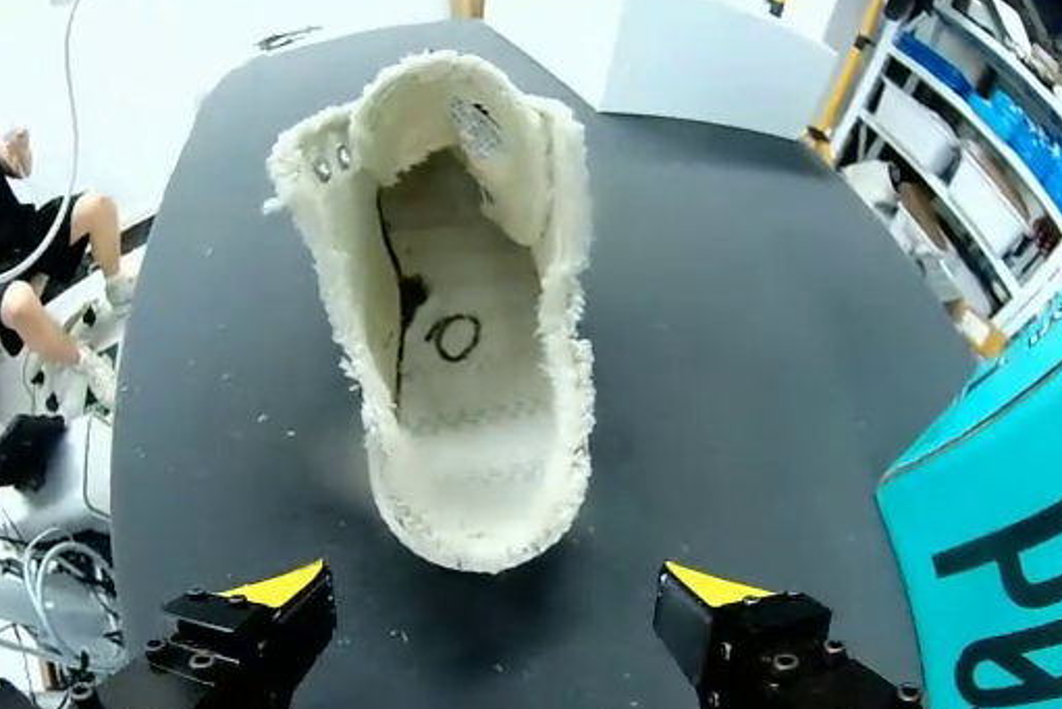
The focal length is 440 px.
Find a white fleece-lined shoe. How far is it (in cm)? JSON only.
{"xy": [481, 371], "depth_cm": 16.4}
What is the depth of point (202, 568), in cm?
14.2
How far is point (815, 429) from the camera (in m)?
0.18
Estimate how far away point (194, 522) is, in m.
0.15
